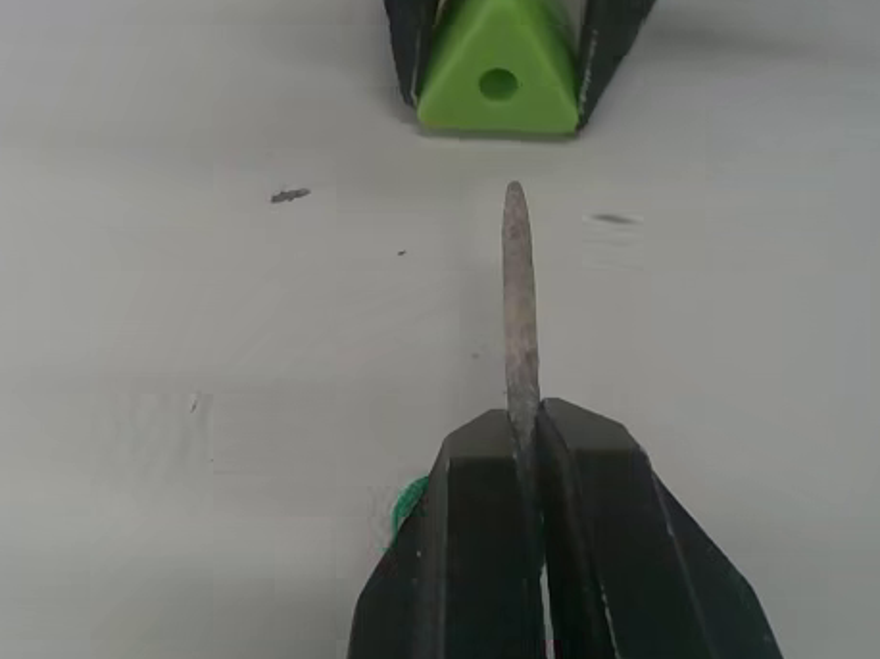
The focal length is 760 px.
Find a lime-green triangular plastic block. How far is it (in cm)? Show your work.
Position in the image: (500, 75)
Opposite edges: (439, 24), (567, 24)
Span in pixels = 567 - 439 = 128 px
Actual span: about 2.5 cm
Distance from the camera = focal length * actual span / span in pixels = 760 * 2.5 / 128 = 14.8 cm
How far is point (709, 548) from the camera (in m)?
0.067
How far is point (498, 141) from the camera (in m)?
0.154
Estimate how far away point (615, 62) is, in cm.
14.0
